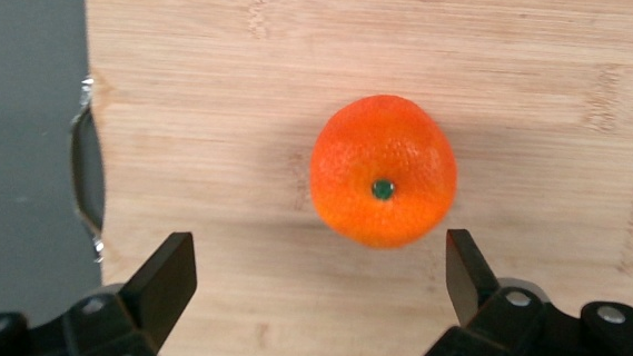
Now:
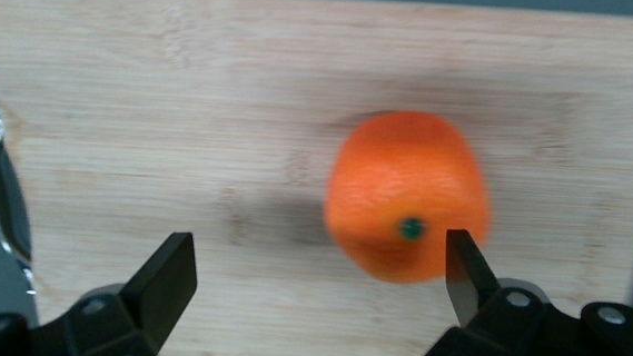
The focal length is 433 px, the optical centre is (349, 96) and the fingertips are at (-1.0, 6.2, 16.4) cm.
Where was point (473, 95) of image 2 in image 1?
[527, 65]
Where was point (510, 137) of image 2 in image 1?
[559, 105]
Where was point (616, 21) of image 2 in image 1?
out of view
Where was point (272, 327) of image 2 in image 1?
[329, 297]
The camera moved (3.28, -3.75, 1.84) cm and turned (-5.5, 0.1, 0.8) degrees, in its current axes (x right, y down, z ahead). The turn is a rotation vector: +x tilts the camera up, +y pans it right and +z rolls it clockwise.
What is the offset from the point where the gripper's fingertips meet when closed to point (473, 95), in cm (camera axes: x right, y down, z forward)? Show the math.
Same point in image 1: (527, 65)
Lens distortion: small
Corrected for the turn = (527, 65) rotated by (5.5, -0.1, -0.8) degrees = (527, 20)
Parallax in y = 20 − 95 = -75 px
Pixels from centre = 20 − 96 = -76 px
Depth = (focal length × move down − pixels from centre × move ahead) ÷ parallax = (433 × (-3.75) − (-76) × 1.84) ÷ (-75) = (-1623.75 − (-139.84)) ÷ (-75) = -1483.91 ÷ (-75) = 19.8 cm
Right of the camera = (x − centre x) × depth ÷ focal length = (473 − 349) × 19.8 ÷ 433 = 5.7 cm
Down from the camera = (y − centre y) × depth ÷ focal length = (95 − 96) × 19.8 ÷ 433 = 0.0 cm
From the fingertips = (right, down, depth) − fingertips = (5.7, 0.0, 19.8) − (-1.0, 6.2, 16.4) = (6.7, -6.2, 3.4) cm
Between the fingers? no
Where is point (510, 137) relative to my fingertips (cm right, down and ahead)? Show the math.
Same point in image 1: (559, 105)
Lens distortion: small
Corrected for the turn = (559, 105) rotated by (5.5, -0.1, -0.8) degrees = (558, 60)
Parallax in y = 60 − 137 = -77 px
Pixels from centre = 60 − 96 = -36 px
Depth = (focal length × move down − pixels from centre × move ahead) ÷ parallax = (433 × (-3.75) − (-36) × 1.84) ÷ (-77) = (-1623.75 − (-66.24)) ÷ (-77) = -1557.51 ÷ (-77) = 20.2 cm
Right of the camera = (x − centre x) × depth ÷ focal length = (510 − 349) × 20.2 ÷ 433 = 7.5 cm
Down from the camera = (y − centre y) × depth ÷ focal length = (137 − 96) × 20.2 ÷ 433 = 1.9 cm
From the fingertips = (right, down, depth) − fingertips = (7.5, 1.9, 20.2) − (-1.0, 6.2, 16.4) = (8.5, -4.3, 3.8) cm
Between the fingers? no
